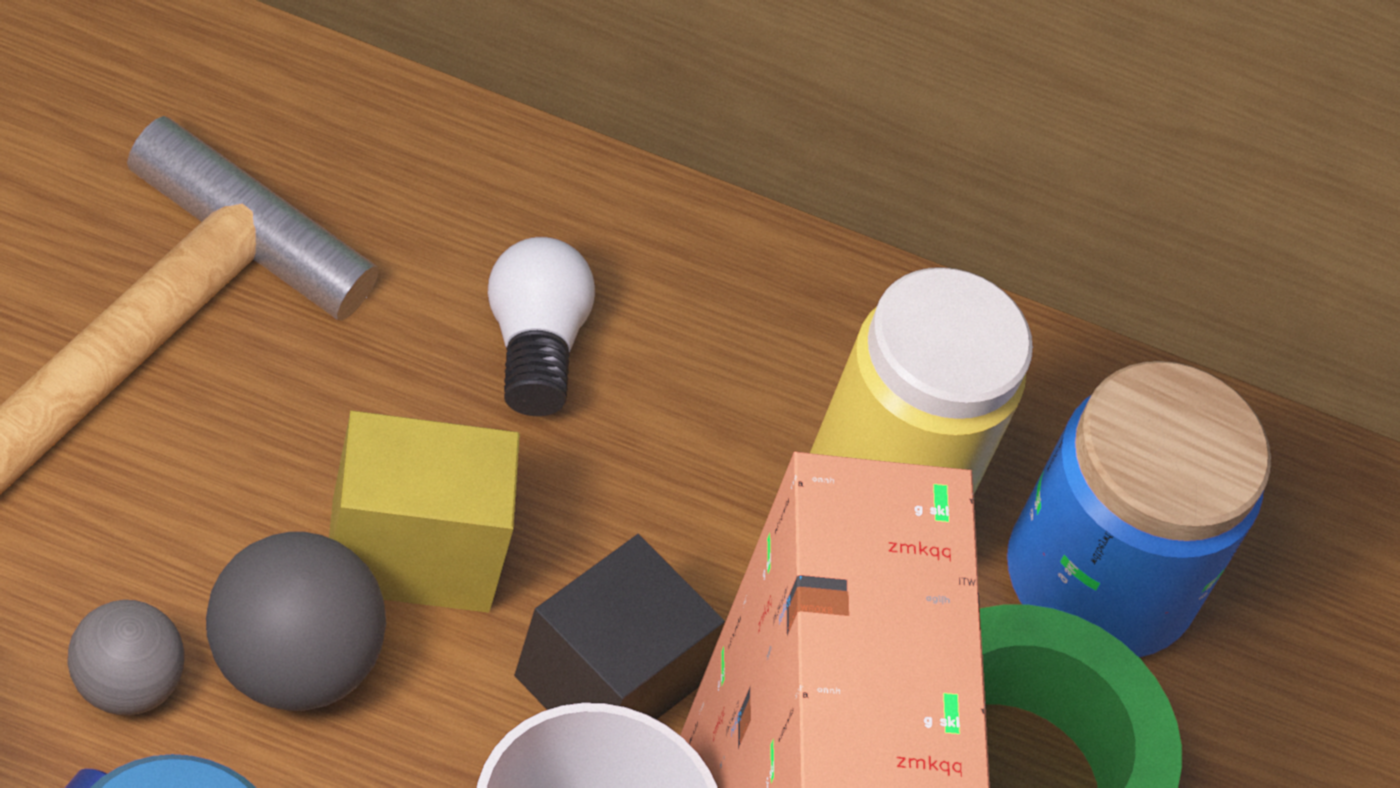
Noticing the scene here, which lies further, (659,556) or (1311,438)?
(1311,438)

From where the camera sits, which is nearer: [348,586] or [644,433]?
[348,586]

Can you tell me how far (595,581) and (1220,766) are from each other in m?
0.267

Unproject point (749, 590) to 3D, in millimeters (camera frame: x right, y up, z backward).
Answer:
(17, -68, -1203)

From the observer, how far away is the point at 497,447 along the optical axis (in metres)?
1.311

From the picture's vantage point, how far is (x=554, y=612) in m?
1.290

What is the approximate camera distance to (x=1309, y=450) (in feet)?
4.813

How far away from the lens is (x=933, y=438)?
4.192 ft

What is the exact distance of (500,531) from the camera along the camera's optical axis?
129.5 centimetres

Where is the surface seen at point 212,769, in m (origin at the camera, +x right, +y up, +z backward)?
(-0.164, -0.126, -1.164)

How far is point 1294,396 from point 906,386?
1212 mm

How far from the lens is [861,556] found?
1130mm

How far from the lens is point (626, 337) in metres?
1.431

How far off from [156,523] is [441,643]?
0.394 feet

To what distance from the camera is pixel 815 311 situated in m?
1.457

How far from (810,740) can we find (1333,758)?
14.57 inches

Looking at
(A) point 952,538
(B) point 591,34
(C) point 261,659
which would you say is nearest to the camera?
(A) point 952,538
